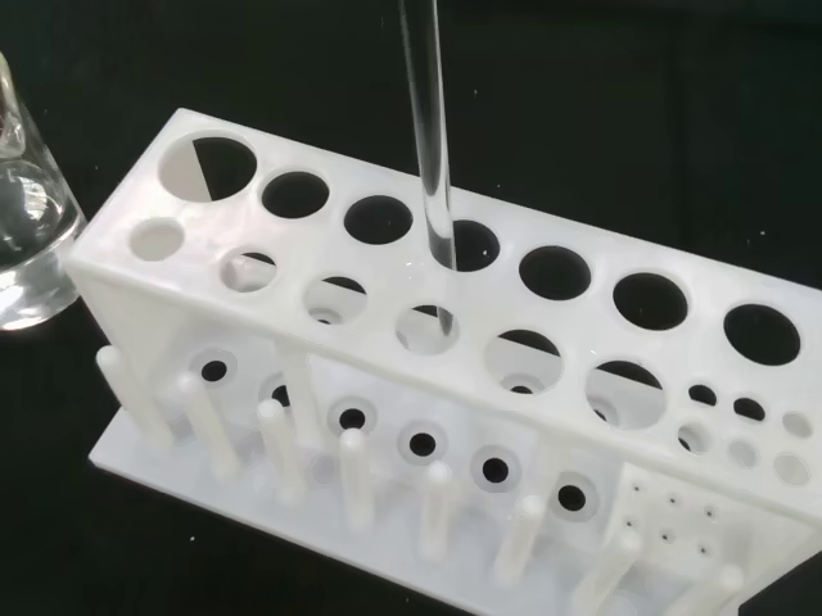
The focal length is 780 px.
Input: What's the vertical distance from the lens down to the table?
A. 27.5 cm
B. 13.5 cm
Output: A.
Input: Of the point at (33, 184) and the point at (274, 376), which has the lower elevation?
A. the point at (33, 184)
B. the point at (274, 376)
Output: B.
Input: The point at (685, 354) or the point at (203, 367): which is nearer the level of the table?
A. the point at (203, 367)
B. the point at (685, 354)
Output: A.
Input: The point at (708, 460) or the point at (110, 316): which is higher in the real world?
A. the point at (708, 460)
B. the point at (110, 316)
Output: A.
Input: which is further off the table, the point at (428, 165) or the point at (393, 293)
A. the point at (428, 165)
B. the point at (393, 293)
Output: A.
